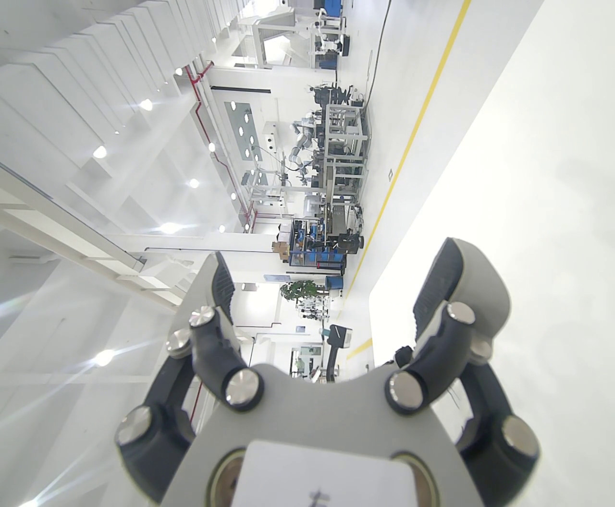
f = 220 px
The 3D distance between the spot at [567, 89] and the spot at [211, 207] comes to 746 cm.
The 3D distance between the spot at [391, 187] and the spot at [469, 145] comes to 248 cm.
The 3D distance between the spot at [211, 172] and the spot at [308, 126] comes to 396 cm.
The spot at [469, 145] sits 34 cm from the camera.
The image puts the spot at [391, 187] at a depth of 270 cm.
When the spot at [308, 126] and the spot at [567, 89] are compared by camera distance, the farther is the spot at [308, 126].
